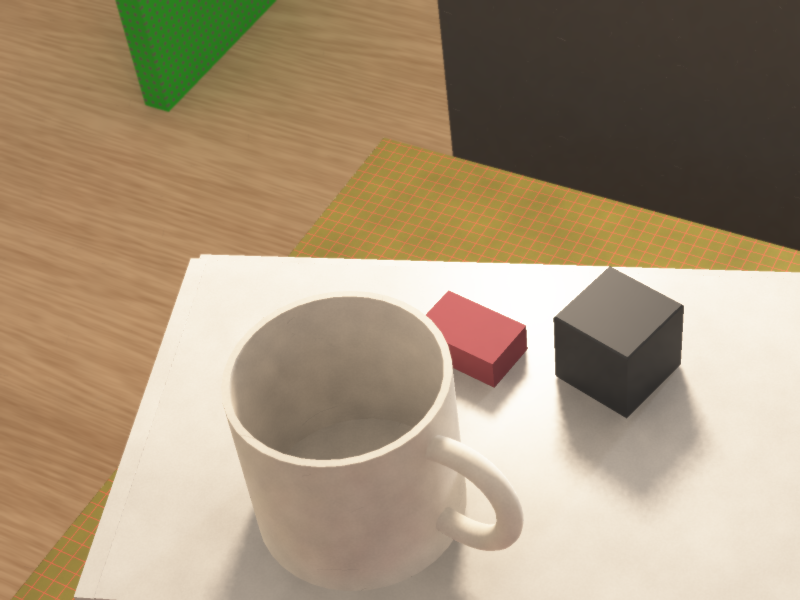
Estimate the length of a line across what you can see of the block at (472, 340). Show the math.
Actual size ≈ 3.1 cm
Endpoints: (458, 370), (488, 308)
Size in the image = √((488 - 458)² + (370 - 308)²) = 69 px
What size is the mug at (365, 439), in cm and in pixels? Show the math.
Actual size ≈ 11.6 cm
Endpoints: (319, 294), (409, 577)
Size in the image = √((409 - 319)² + (577 - 294)²) = 297 px
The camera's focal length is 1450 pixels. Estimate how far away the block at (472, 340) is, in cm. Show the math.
Distance = focal length · actual size / size in the image = 1450 · 3.1 / 69 = 65.1 cm
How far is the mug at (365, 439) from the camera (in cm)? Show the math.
Distance = focal length · actual size / size in the image = 1450 · 11.6 / 297 = 56.6 cm
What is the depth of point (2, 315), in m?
2.607
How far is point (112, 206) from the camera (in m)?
2.785
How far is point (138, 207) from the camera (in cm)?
277.5
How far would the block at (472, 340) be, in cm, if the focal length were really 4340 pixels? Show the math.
Distance = focal length · actual size / size in the image = 4340 · 3.1 / 69 = 195.0 cm
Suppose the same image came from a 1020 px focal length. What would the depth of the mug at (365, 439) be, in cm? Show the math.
Distance = focal length · actual size / size in the image = 1020 · 11.6 / 297 = 39.8 cm
